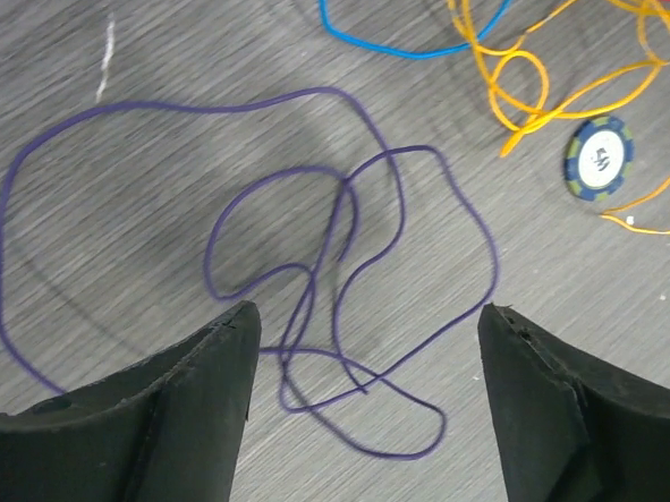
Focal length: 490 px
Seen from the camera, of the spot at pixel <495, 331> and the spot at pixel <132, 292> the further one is the spot at pixel <132, 292>.
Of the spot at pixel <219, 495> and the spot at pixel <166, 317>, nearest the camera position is the spot at pixel <219, 495>.
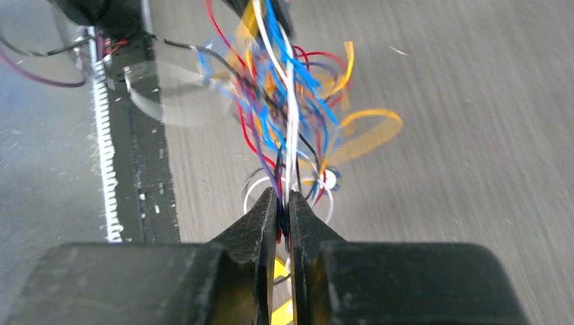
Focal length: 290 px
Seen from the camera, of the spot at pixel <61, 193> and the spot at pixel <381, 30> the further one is the spot at pixel <61, 193>.
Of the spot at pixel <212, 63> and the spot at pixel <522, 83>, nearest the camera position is the spot at pixel <522, 83>.
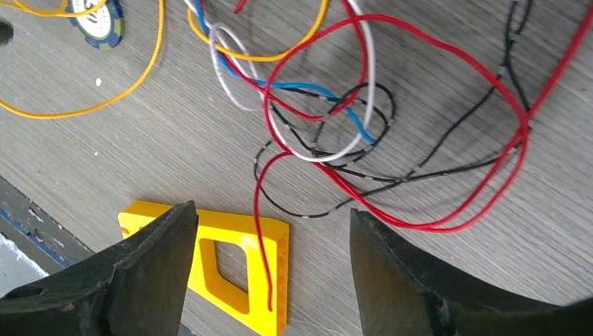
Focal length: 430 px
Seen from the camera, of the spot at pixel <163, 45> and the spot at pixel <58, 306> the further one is the spot at pixel <163, 45>.
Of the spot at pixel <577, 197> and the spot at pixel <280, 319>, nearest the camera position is the spot at pixel <577, 197>.
